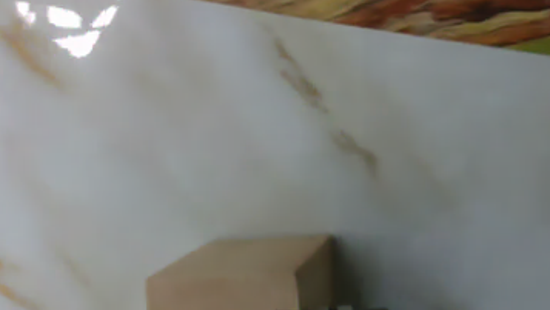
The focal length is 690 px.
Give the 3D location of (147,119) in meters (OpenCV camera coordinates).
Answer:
(-0.058, -0.016, 0.326)

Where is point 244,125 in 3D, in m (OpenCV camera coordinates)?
(-0.014, -0.013, 0.314)

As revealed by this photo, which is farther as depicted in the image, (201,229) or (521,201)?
(201,229)

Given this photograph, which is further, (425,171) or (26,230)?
(26,230)

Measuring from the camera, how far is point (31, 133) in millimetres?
343

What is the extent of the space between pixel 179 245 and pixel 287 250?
7.0cm

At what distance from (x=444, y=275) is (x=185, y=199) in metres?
0.12

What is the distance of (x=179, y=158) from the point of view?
32.3 centimetres

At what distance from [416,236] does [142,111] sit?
0.448ft

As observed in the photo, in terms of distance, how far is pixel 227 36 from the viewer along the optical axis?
312 mm

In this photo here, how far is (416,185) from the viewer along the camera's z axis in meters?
0.29

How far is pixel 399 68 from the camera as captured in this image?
11.50 inches

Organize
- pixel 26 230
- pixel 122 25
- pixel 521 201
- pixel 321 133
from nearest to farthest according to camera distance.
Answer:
pixel 521 201, pixel 321 133, pixel 122 25, pixel 26 230

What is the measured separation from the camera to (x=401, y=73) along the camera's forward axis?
29.2cm

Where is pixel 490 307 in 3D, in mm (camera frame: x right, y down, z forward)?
(91, 65, 291)

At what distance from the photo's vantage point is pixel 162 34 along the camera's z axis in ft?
1.05

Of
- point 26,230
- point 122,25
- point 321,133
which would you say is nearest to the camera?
point 321,133

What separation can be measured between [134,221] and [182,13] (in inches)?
3.87

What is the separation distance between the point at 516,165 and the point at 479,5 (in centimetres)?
6.9

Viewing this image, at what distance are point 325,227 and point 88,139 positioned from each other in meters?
0.12

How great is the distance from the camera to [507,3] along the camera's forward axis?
10.91 inches

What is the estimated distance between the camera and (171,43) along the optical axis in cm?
32.0
